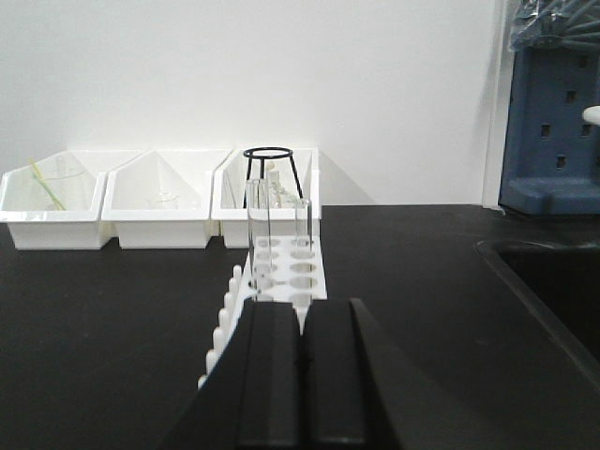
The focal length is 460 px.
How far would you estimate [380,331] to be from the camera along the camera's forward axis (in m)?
0.098

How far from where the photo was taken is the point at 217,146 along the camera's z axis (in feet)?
2.850

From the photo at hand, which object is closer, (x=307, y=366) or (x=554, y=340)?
(x=307, y=366)

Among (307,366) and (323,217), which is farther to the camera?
(323,217)

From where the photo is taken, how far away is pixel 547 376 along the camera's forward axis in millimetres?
413

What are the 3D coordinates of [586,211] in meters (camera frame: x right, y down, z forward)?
(0.473, 0.002, 0.775)

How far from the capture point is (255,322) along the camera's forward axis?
0.337 feet

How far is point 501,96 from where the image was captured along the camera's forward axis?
81.9 centimetres

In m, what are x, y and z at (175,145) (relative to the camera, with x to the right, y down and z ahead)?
(-0.230, -0.120, 0.870)

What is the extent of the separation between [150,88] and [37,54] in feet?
0.660

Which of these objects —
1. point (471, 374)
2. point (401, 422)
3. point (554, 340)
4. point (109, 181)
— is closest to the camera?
point (401, 422)

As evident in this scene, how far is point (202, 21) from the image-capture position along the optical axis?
0.799 meters

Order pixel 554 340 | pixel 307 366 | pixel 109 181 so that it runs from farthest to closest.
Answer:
1. pixel 109 181
2. pixel 554 340
3. pixel 307 366

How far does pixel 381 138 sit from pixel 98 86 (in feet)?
1.693

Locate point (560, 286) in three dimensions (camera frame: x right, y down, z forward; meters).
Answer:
(0.330, 0.097, 0.596)

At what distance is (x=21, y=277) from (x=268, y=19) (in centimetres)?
54.9

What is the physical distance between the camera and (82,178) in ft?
2.481

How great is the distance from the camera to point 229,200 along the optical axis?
2.427 feet

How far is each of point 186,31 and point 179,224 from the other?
0.352 m

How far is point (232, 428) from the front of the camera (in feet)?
0.228

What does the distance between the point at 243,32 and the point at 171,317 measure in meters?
0.515

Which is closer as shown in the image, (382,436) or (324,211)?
(382,436)

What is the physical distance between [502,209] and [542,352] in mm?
443
